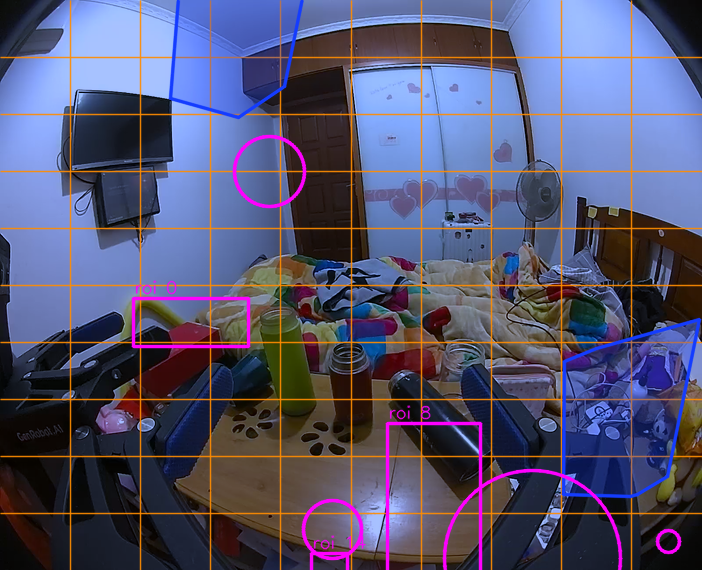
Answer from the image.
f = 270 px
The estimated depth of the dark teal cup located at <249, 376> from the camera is 17.6 inches.
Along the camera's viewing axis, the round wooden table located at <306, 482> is 11.6 inches out.
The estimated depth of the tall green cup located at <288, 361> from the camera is 15.2 inches.
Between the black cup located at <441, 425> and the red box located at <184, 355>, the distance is 25.3 inches.
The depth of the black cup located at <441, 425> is 12.2 inches.
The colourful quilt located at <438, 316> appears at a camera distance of 30.1 inches.
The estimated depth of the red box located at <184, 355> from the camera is 24.7 inches.
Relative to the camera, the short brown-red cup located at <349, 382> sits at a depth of 14.3 inches.
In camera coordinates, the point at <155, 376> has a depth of 21.1 inches.
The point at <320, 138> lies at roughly 104.4 inches from the camera.
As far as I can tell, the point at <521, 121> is 63.3 inches from the camera.
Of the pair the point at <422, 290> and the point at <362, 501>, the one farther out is the point at <422, 290>.
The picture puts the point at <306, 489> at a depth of 11.1 inches.
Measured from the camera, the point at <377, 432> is 14.8 inches away.
